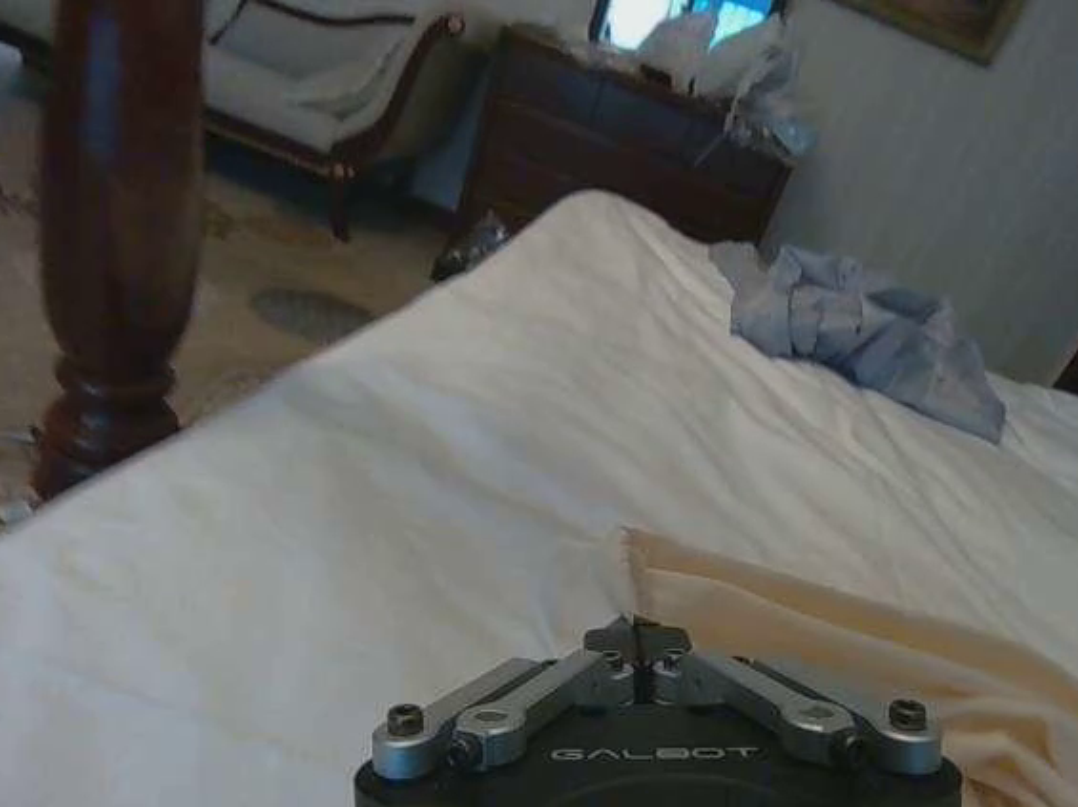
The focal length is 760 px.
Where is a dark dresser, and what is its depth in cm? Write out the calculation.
Pixel: (573, 124)
Edge pixels: (482, 127), (777, 198)
Span in pixels = sqrt((777 - 482)^2 + (198 - 127)^2) = 303 px
Real span ≈ 113.7 cm
Distance from the camera = focal length * real span / span in pixels = 760 * 113.7 / 303 = 285.2 cm
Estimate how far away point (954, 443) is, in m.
0.887
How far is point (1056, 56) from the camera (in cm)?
294.0
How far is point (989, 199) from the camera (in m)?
3.179
